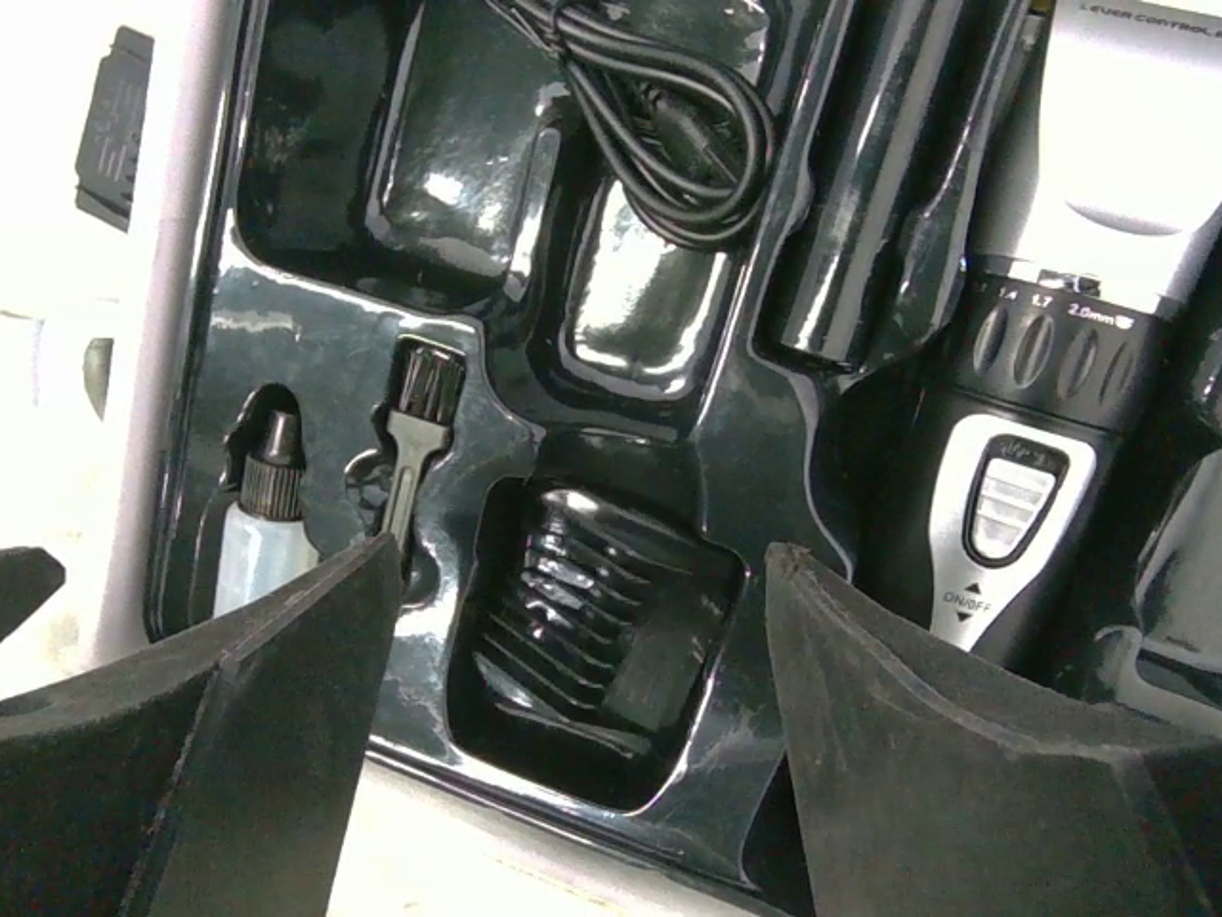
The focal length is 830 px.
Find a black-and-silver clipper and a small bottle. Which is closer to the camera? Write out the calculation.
Black-and-silver clipper: pixel (1148, 96), depth ≈ 13.5 cm
Small bottle: pixel (264, 554), depth ≈ 17.6 cm
Comparison: 13.5 < 17.6
Closer to the camera: black-and-silver clipper
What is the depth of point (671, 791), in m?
0.166
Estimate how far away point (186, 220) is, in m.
0.161
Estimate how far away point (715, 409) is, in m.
0.151
